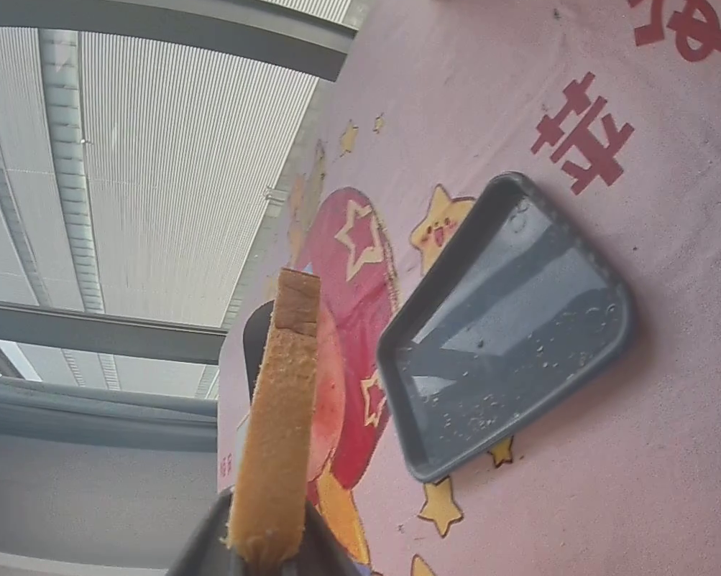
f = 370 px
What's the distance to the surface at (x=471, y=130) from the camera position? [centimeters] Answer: The depth is 23.0 cm.
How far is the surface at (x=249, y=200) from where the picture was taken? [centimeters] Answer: The surface at (x=249, y=200) sits about 103.9 cm away.
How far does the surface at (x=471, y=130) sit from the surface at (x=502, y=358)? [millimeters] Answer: roughly 140 mm
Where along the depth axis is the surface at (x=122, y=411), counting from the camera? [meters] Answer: Estimated at 1.852 m.
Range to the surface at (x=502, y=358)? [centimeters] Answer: Depth: 18.8 cm.
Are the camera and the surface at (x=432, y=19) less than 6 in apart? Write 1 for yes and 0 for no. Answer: 0
